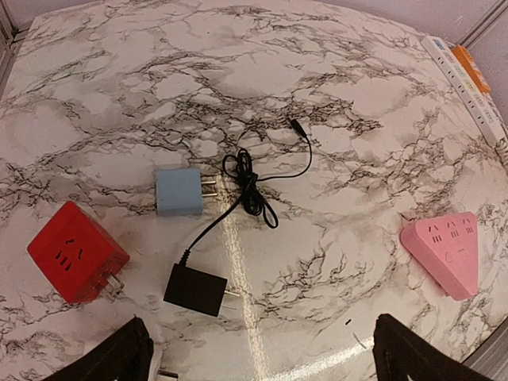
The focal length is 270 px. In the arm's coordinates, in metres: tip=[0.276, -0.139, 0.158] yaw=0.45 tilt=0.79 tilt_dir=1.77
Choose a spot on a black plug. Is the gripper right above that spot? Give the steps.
Black plug: pixel (194, 290)
Where the gripper would land: (223, 306)
Error right in the picture ≈ -0.026 m
Error up in the picture ≈ 0.015 m
Picture right, in the arm's axes = (cos(yaw), sin(yaw)) = (cos(0.45), sin(0.45)) = (0.900, 0.435)
Picture up, in the arm's axes = (-sin(yaw), cos(yaw)) = (-0.435, 0.900)
Move = error right · picture right + error up · picture up = -0.026 · (0.900, 0.435) + 0.015 · (-0.435, 0.900) = (-0.030, 0.002) m
Goal = tip + move = (0.276, -0.139) + (-0.030, 0.002) = (0.246, -0.137) m
Distance to move = √((-0.030)² + 0.002²) = 0.030 m
Lined up (within 0.02 m)? 0.030 ≥ 0.02, so no
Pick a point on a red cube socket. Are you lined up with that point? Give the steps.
Red cube socket: pixel (76, 254)
Where the gripper would land: (223, 306)
Error right in the picture ≈ -0.120 m
Error up in the picture ≈ 0.035 m
Picture right, in the arm's axes = (cos(yaw), sin(yaw)) = (cos(0.45), sin(0.45)) = (0.900, 0.435)
Picture up, in the arm's axes = (-sin(yaw), cos(yaw)) = (-0.435, 0.900)
Move = error right · picture right + error up · picture up = -0.120 · (0.900, 0.435) + 0.035 · (-0.435, 0.900) = (-0.123, -0.021) m
Goal = tip + move = (0.276, -0.139) + (-0.123, -0.021) = (0.153, -0.160) m
Distance to move = √((-0.123)² + (-0.021)²) = 0.125 m
Lined up (within 0.02 m)? 0.125 ≥ 0.02, so no
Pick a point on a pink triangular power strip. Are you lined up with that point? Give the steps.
Pink triangular power strip: pixel (443, 242)
Where the gripper would land: (223, 306)
Error right in the picture ≈ 0.264 m
Error up in the picture ≈ 0.051 m
Picture right, in the arm's axes = (cos(yaw), sin(yaw)) = (cos(0.45), sin(0.45)) = (0.900, 0.435)
Picture up, in the arm's axes = (-sin(yaw), cos(yaw)) = (-0.435, 0.900)
Move = error right · picture right + error up · picture up = 0.264 · (0.900, 0.435) + 0.051 · (-0.435, 0.900) = (0.215, 0.161) m
Goal = tip + move = (0.276, -0.139) + (0.215, 0.161) = (0.491, 0.022) m
Distance to move = √(0.215² + 0.161²) = 0.269 m
Lined up (within 0.02 m)? 0.269 ≥ 0.02, so no
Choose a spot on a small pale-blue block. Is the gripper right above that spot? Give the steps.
Small pale-blue block: pixel (178, 186)
Where the gripper would land: (223, 306)
Error right in the picture ≈ -0.044 m
Error up in the picture ≈ 0.106 m
Picture right, in the arm's axes = (cos(yaw), sin(yaw)) = (cos(0.45), sin(0.45)) = (0.900, 0.435)
Picture up, in the arm's axes = (-sin(yaw), cos(yaw)) = (-0.435, 0.900)
Move = error right · picture right + error up · picture up = -0.044 · (0.900, 0.435) + 0.106 · (-0.435, 0.900) = (-0.086, 0.076) m
Goal = tip + move = (0.276, -0.139) + (-0.086, 0.076) = (0.190, -0.063) m
Distance to move = √((-0.086)² + 0.076²) = 0.115 m
Lined up (within 0.02 m)? 0.115 ≥ 0.02, so no
